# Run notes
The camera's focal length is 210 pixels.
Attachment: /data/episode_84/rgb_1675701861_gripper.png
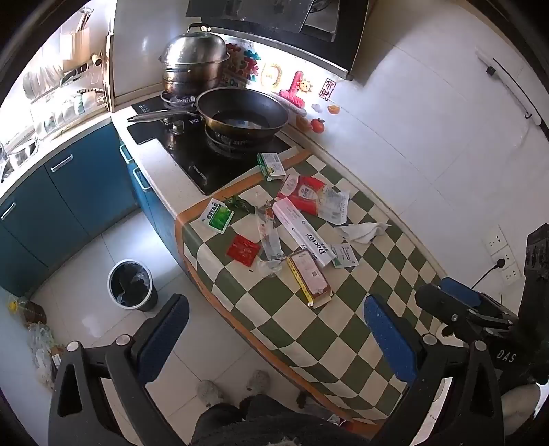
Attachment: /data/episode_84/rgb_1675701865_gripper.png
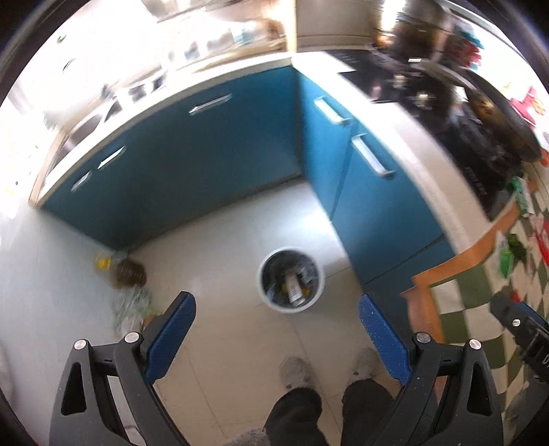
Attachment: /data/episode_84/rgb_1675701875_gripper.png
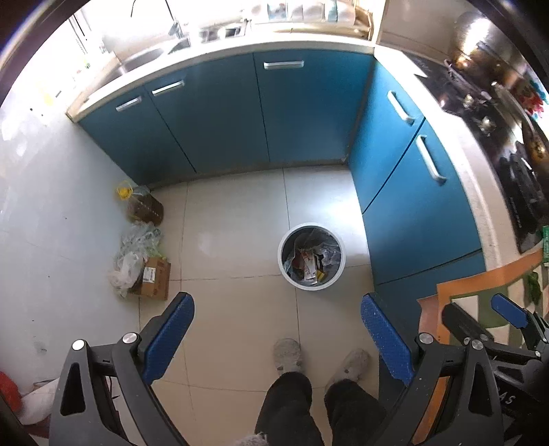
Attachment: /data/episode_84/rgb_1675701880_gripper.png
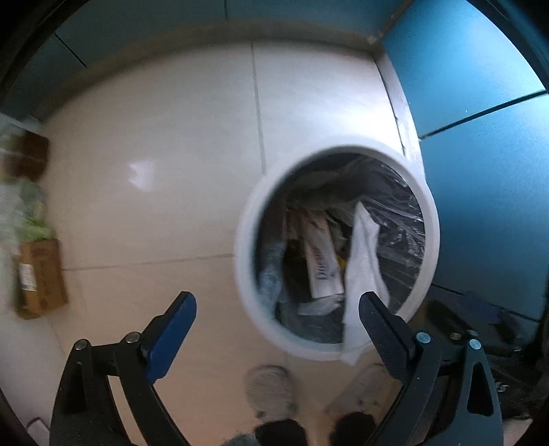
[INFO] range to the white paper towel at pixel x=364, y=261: 261 millimeters
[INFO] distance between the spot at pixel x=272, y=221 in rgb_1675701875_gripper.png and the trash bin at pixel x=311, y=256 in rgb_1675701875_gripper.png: 313 millimeters
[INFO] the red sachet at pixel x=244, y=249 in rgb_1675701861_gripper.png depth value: 488 millimeters
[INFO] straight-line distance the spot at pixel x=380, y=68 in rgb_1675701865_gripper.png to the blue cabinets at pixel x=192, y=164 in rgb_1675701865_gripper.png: 818 millimeters
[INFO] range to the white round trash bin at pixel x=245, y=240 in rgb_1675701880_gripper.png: 215 millimeters
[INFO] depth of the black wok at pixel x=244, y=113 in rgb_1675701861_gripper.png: 684 millimeters
